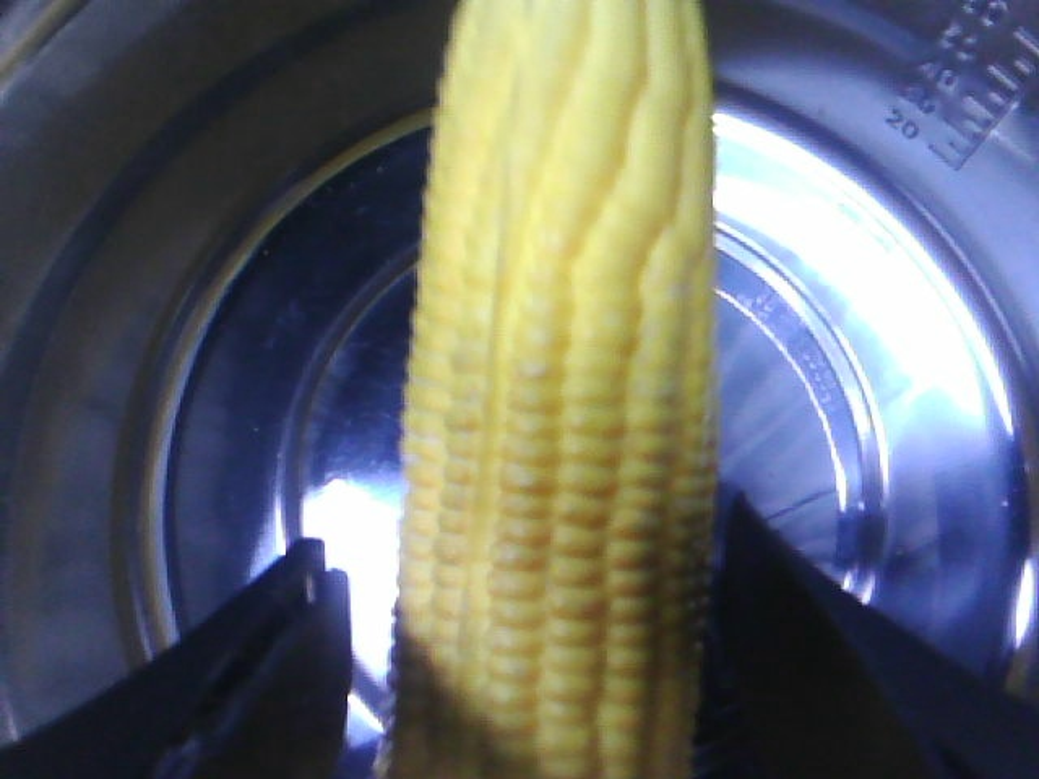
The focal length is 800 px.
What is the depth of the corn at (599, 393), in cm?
10.6
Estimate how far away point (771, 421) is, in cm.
16.1
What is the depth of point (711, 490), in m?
0.110
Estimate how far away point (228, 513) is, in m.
0.166
